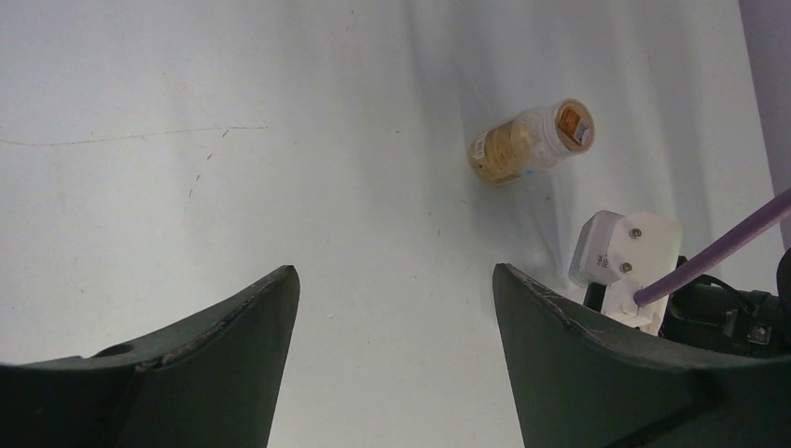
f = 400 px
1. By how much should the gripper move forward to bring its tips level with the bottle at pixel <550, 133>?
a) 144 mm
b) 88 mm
a)
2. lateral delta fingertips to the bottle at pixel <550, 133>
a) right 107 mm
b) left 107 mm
a)
